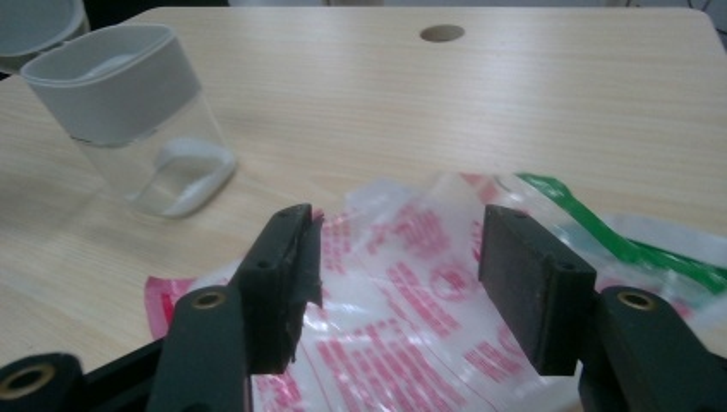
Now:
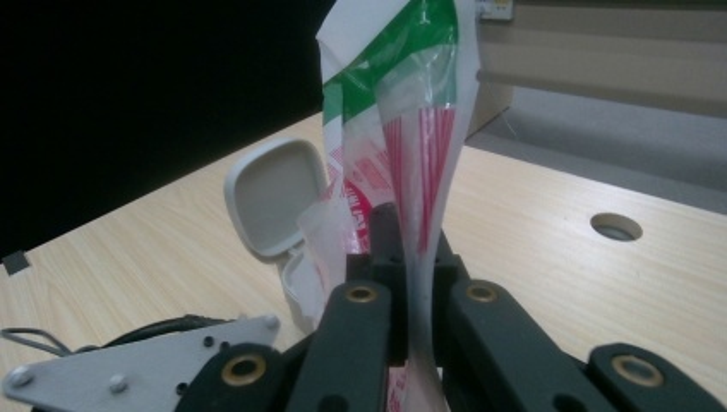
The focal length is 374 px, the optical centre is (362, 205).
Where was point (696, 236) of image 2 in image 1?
[508, 24]
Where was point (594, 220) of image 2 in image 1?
[423, 33]
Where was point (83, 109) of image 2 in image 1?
out of view
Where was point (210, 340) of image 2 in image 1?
moved
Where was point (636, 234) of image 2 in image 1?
[459, 34]
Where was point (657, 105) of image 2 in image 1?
out of view
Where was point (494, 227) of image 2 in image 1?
[329, 57]
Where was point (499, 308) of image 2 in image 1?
on the gripper
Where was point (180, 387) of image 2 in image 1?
out of view
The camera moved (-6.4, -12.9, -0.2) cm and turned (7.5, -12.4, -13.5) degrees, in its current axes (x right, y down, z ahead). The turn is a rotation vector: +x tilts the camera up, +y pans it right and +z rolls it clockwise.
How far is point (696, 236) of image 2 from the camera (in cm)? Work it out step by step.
In image 1: (508, 24)
Lens distortion: small
Corrected for the turn = (508, 24) rotated by (-7.5, 12.4, 13.5) degrees = (638, 113)
Shift in y = 113 - 236 = -123 px
Pixels from centre = 113 - 205 = -92 px
Depth = (focal length × move down - pixels from centre × move ahead) / shift = (374 × (-12.9) - (-92) × (-0.2)) / (-123) = (-4824.6 - 18.4) / (-123) = -4843 / (-123) = 39.4 cm
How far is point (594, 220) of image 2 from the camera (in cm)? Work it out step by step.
In image 1: (423, 33)
Lens distortion: small
Corrected for the turn = (423, 33) rotated by (-7.5, 12.4, 13.5) degrees = (539, 108)
Shift in y = 108 - 220 = -112 px
Pixels from centre = 108 - 205 = -97 px
Depth = (focal length × move down - pixels from centre × move ahead) / shift = (374 × (-12.9) - (-97) × (-0.2)) / (-112) = (-4824.6 - 19.4) / (-112) = -4844 / (-112) = 43.2 cm
